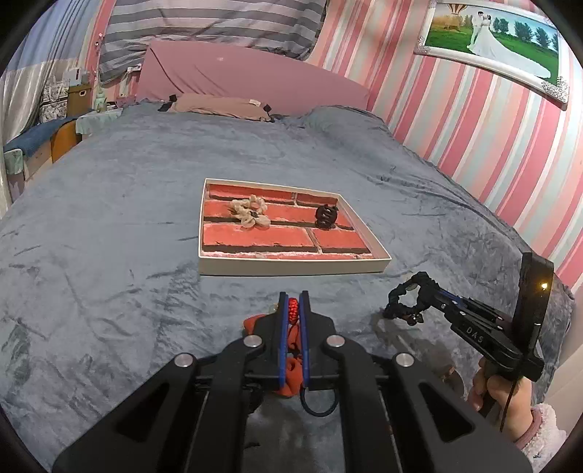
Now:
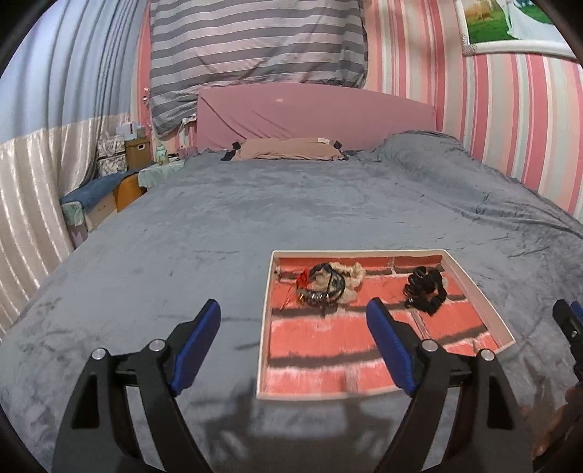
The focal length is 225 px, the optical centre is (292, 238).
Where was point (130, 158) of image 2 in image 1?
[70, 104]
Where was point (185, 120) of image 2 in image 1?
[130, 69]
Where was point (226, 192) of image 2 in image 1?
[164, 138]
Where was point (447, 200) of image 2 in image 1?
[356, 166]
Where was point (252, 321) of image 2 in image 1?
[189, 224]
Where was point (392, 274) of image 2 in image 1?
[295, 205]
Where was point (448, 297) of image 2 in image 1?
[338, 226]
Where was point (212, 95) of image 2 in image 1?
[161, 47]
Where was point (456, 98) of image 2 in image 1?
[393, 86]
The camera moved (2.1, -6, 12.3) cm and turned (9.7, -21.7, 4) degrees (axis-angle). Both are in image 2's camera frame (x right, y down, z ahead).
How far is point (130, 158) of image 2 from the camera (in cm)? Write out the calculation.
Same point in image 1: (70, 104)
Lens distortion: too large to triangulate
Depth by eye ~ 139.4 cm
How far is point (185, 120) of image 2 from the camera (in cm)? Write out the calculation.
Same point in image 1: (130, 69)
Lens distortion: too large to triangulate
Depth by eye ~ 145.8 cm
